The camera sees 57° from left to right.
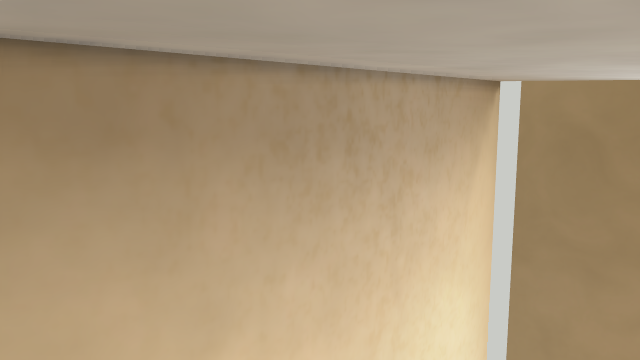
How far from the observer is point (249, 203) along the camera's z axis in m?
1.020

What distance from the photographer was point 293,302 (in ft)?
3.773

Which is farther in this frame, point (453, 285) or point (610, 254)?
point (610, 254)

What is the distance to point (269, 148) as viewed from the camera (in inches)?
41.38

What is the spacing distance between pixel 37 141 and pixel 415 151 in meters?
1.012

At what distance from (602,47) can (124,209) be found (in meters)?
0.653

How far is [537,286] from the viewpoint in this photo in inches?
133.39

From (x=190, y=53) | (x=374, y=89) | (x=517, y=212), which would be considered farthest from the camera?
(x=517, y=212)

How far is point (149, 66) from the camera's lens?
0.825 meters

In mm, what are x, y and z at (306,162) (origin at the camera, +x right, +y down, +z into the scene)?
(-26, -34, 1145)

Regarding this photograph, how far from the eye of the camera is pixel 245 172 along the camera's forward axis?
1.005 m

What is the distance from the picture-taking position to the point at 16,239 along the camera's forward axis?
69.2cm

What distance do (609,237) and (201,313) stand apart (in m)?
2.796

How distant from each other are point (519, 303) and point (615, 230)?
0.695 metres

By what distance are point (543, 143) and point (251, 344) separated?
8.737 ft

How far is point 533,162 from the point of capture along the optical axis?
3.327m

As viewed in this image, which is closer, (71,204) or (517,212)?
(71,204)

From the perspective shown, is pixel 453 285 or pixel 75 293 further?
pixel 453 285

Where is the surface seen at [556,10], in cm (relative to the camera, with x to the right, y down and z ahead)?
(17.1, -12.3, 42.5)

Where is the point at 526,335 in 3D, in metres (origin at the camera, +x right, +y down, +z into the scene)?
(1.215, 0.915, 3.456)

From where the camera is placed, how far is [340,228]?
126.5 cm

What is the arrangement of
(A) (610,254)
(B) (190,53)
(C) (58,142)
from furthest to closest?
1. (A) (610,254)
2. (B) (190,53)
3. (C) (58,142)

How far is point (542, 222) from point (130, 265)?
293.8 cm
